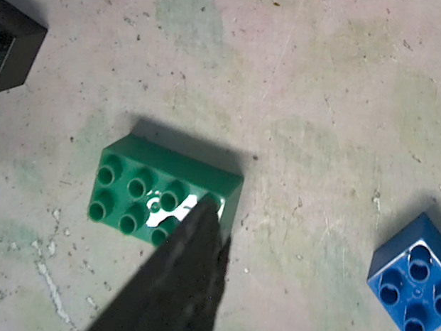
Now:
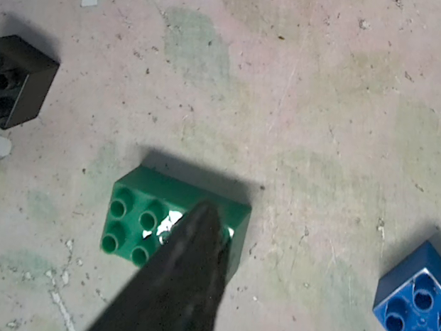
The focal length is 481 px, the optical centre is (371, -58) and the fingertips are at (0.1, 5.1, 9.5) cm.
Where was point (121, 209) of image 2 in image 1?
[109, 176]
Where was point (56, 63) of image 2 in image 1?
[44, 29]
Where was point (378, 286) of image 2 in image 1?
[373, 258]
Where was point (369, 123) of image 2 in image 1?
[366, 93]
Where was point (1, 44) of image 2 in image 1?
out of view
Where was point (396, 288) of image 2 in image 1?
[391, 259]
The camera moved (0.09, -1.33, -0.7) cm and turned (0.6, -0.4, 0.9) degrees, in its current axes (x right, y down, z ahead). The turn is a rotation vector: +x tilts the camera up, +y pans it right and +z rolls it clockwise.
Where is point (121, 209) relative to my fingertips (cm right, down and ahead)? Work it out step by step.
Match in image 1: (109, 176)
Lens distortion: small, but non-square pixels can throw off triangulation
Estimated depth ≈ 22.9 cm
Right of the camera ≈ -12.0 cm
Down from the camera ≈ 11.9 cm
From the fingertips = (right, down, depth) - fingertips = (-12.0, 11.9, 22.9) - (0.1, 5.1, 9.5) = (-12.1, 6.8, 13.4) cm
If I closed now, would that point be between the fingertips? no
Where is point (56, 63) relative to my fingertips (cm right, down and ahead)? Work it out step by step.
Match in image 1: (44, 29)
Lens distortion: small, but non-square pixels can throw off triangulation
Estimated depth ≈ 25.9 cm
Right of the camera ≈ -17.0 cm
Down from the camera ≈ 6.1 cm
From the fingertips = (right, down, depth) - fingertips = (-17.0, 6.1, 25.9) - (0.1, 5.1, 9.5) = (-17.1, 1.0, 16.4) cm
If I closed now, would that point be between the fingertips? no
